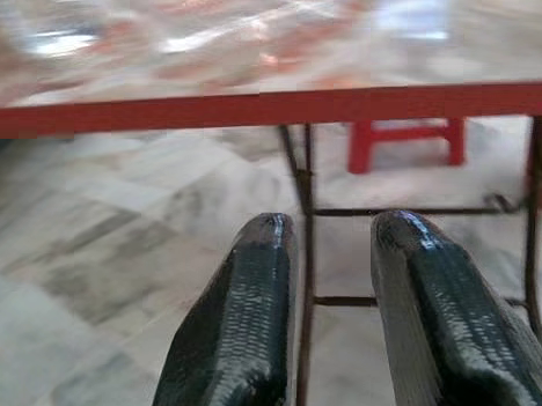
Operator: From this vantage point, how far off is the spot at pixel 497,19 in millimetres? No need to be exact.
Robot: About 297 mm from the camera.
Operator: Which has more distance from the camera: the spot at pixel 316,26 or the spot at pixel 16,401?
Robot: The more distant is the spot at pixel 16,401.
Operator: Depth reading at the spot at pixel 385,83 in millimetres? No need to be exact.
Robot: Estimated at 244 mm.
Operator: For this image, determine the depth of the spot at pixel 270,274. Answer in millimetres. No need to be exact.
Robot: Roughly 70 mm.
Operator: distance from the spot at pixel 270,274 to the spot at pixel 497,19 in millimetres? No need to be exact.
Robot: I get 300 mm.
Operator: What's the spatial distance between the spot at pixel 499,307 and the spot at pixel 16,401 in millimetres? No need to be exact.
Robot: Straight line: 1084 mm.
